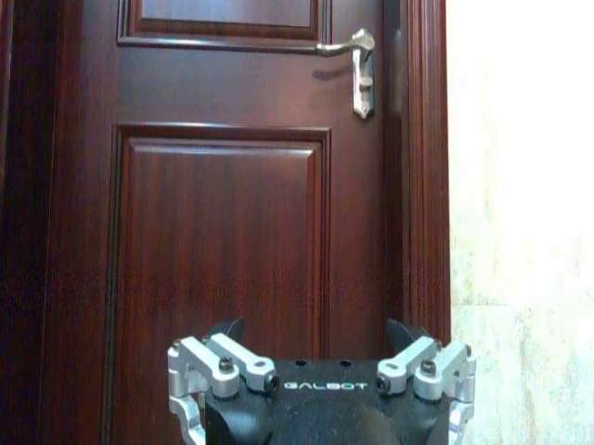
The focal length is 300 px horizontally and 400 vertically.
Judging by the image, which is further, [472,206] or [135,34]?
[135,34]

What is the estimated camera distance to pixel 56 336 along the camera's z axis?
59.1 cm

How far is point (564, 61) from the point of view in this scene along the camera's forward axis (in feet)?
1.85

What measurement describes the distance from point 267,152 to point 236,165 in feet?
0.23

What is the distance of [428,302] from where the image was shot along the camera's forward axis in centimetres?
51.0

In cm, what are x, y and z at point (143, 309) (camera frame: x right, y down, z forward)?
(-31.9, 12.9, 60.5)

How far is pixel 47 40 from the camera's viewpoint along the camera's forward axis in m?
0.59

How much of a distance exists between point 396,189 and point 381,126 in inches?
5.07

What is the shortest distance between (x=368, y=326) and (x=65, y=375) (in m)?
0.61

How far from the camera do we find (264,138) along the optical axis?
63.4 centimetres

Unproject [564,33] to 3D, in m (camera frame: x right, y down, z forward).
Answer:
(0.494, -0.267, 0.569)

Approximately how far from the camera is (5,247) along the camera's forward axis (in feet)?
1.67

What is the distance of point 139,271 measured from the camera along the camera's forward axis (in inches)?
23.92

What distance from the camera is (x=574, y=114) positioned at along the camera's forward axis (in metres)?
0.56

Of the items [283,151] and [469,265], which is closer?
[469,265]

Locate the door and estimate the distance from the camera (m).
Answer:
(222,242), 0.619 m

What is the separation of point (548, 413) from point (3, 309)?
938 mm
